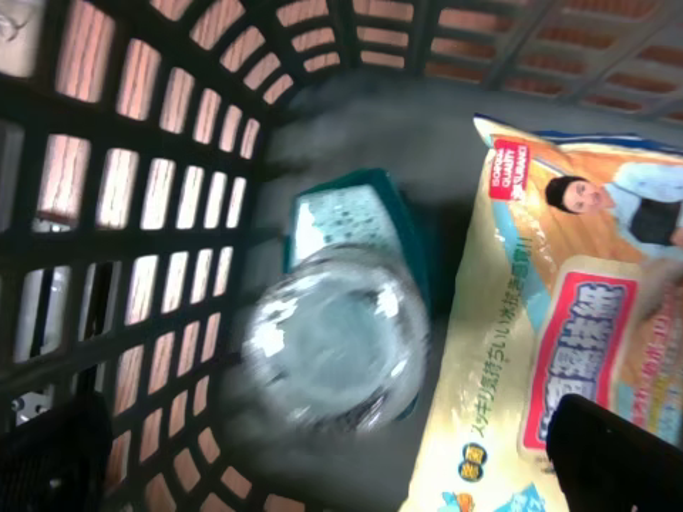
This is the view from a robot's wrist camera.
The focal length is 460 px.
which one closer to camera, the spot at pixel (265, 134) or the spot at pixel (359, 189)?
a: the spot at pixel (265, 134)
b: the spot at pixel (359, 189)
b: the spot at pixel (359, 189)

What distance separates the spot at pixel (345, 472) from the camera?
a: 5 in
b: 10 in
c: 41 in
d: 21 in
b: 10 in

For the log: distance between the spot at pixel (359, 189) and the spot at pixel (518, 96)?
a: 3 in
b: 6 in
b: 6 in

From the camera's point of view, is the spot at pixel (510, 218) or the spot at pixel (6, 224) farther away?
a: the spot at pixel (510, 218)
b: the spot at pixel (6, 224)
a: the spot at pixel (510, 218)

